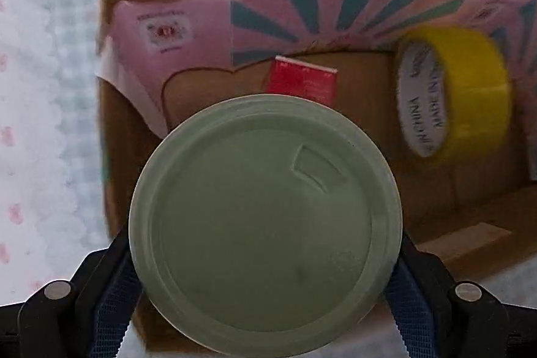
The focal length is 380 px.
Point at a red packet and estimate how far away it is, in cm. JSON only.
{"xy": [304, 77], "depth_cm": 22.2}
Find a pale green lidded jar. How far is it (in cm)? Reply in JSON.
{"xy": [264, 227], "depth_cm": 9.2}
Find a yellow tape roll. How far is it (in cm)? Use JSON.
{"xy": [454, 89], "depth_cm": 18.1}
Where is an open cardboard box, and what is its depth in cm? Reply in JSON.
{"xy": [479, 230], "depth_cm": 20.4}
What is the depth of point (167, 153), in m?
0.09
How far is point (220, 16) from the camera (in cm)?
19.1
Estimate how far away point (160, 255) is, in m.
0.09
